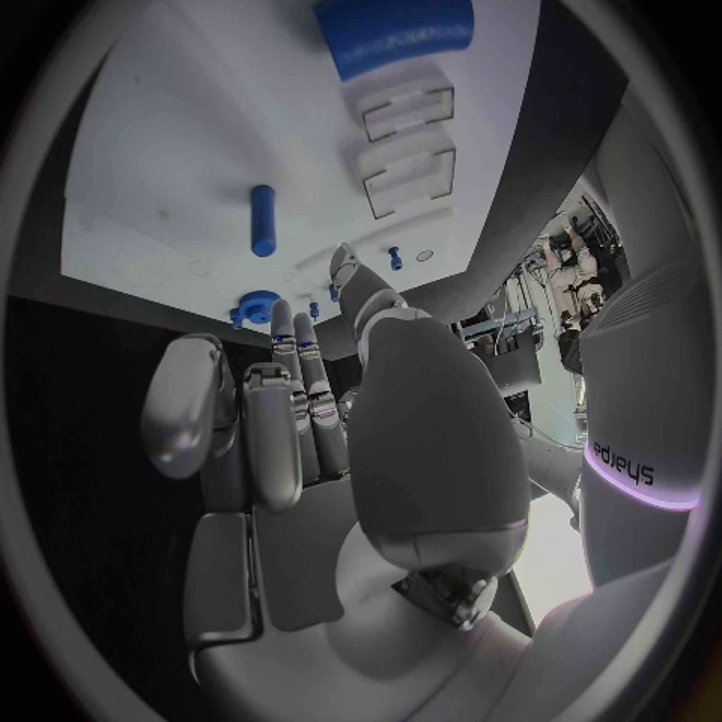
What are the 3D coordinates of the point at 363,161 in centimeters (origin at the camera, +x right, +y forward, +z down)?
(0.5, 10.9, -10.4)

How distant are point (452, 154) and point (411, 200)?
4.5 centimetres

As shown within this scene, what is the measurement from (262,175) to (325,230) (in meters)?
0.08

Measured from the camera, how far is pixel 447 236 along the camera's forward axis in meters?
0.21

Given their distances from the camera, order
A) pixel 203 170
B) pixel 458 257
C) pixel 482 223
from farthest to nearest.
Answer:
pixel 458 257 > pixel 482 223 > pixel 203 170

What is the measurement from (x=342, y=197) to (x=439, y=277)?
23.8 centimetres

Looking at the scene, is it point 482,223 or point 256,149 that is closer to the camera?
point 256,149

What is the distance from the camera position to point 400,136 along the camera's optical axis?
0.304 feet

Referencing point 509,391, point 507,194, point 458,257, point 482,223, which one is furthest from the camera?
point 509,391

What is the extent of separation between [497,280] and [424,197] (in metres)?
0.37

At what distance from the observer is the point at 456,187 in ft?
0.48

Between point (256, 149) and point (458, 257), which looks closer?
point (256, 149)

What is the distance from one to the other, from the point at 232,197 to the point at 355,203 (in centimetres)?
9.9

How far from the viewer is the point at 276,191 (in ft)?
0.40

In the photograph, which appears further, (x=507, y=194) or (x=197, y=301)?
(x=197, y=301)

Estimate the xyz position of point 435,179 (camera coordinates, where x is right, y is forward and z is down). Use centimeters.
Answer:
(5.9, 12.0, -10.7)

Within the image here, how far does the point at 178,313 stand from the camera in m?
0.23

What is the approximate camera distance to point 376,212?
14.2 cm

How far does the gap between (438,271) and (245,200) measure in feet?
0.92

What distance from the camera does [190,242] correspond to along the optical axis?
0.13m

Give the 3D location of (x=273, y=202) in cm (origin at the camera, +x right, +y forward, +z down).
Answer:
(-5.4, 11.2, -8.3)

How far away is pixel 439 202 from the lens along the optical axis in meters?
0.16

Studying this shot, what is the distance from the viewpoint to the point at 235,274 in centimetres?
19.1
